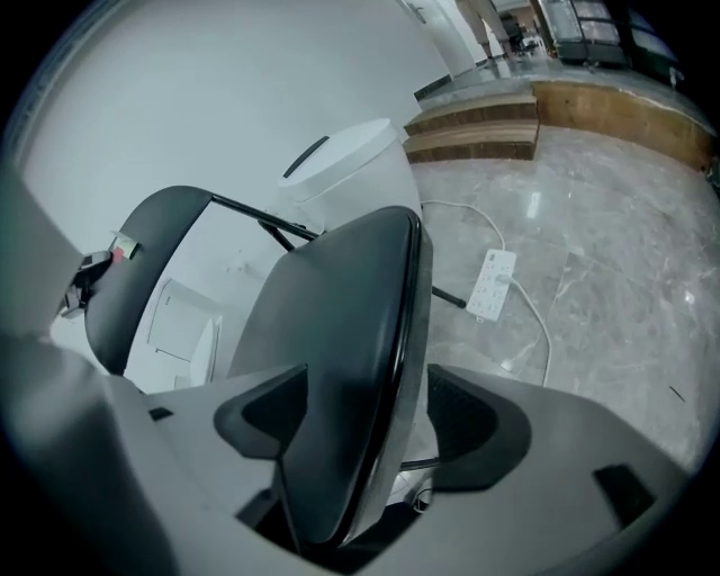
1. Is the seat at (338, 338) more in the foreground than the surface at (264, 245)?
Yes
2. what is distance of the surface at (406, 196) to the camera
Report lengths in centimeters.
54 cm
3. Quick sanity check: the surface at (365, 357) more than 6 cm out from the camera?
Yes
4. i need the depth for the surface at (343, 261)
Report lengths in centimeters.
15 cm
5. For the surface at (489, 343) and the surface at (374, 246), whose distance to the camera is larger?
The surface at (489, 343)
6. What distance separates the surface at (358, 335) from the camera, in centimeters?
12 cm
